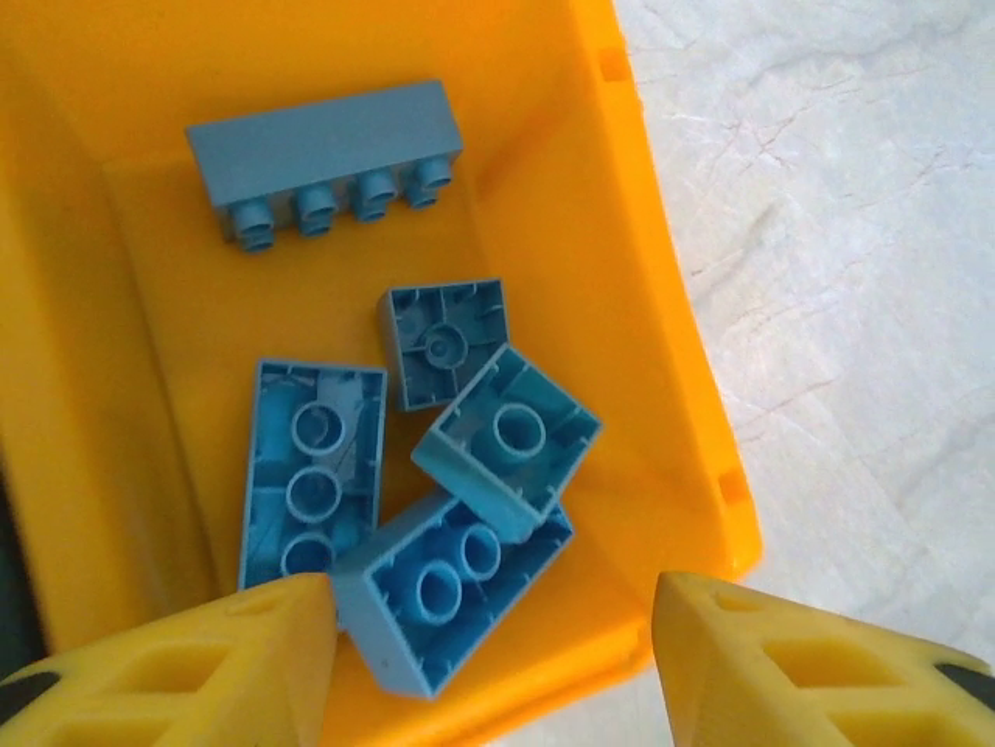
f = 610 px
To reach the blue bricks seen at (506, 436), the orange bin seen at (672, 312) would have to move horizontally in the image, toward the left.
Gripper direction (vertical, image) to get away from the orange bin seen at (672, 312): down.
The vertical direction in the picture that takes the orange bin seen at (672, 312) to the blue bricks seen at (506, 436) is down.
